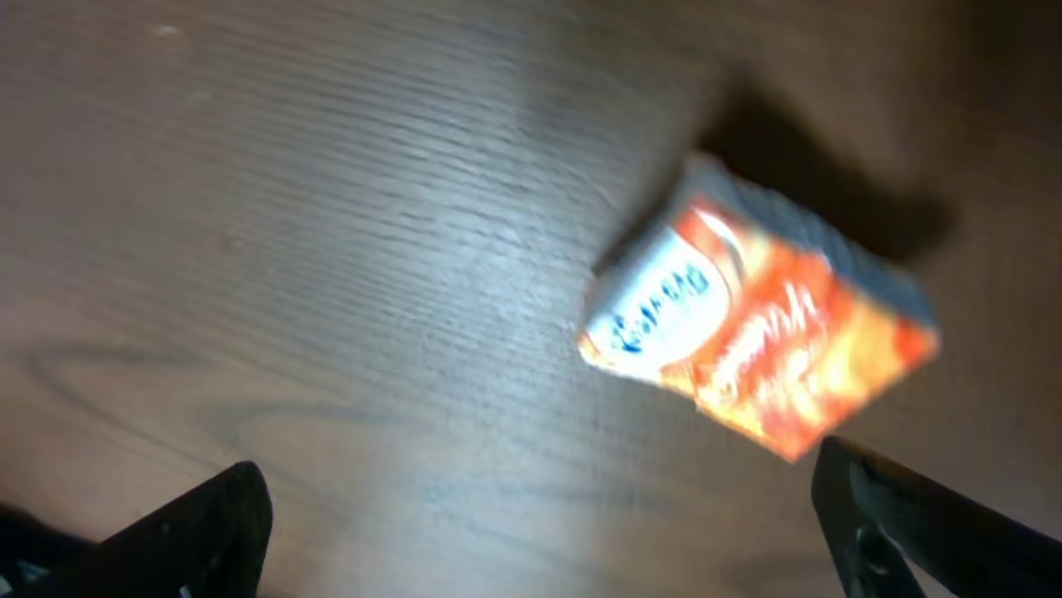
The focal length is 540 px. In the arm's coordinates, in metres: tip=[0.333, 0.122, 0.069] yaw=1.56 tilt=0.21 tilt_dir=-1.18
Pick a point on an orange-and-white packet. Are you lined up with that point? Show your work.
Orange-and-white packet: pixel (750, 314)
Spot straight below the gripper: (579, 285)
Offset right in the picture ≈ 0.042 m
Offset up in the picture ≈ 0.013 m (measured parallel to the ground, though from here the point appears below the landing spot)
Picture right, in the arm's axes = (cos(yaw), sin(yaw)) = (cos(1.56), sin(1.56)) = (0.011, 1.000)
Picture up, in the arm's axes = (-sin(yaw), cos(yaw)) = (-1.000, 0.011)
Move = offset right × picture right + offset up × picture up = 0.042 × (0.011, 1.000) + 0.013 × (-1.000, 0.011) = (-0.013, 0.042) m
Target = tip + move = (0.333, 0.122) + (-0.013, 0.042) = (0.320, 0.164) m
Length of the move = √((-0.013)² + 0.042²) = 0.044 m
Lined up (within 0.02 m)? 0.044 ≥ 0.02, so no
